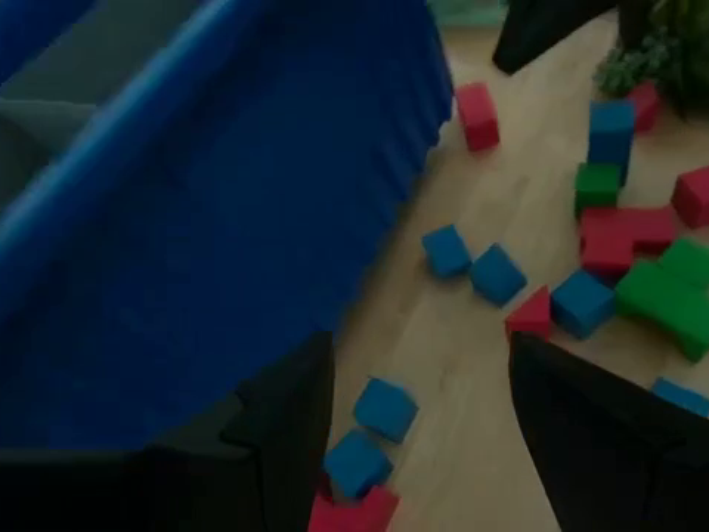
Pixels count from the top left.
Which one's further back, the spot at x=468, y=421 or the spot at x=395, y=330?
spot at x=395, y=330
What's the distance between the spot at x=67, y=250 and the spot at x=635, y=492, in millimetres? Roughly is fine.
179
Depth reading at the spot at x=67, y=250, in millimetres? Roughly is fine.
171
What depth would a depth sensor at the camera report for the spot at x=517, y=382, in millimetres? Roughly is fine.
100
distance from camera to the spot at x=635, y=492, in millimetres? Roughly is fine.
61
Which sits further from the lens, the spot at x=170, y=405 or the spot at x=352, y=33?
spot at x=352, y=33
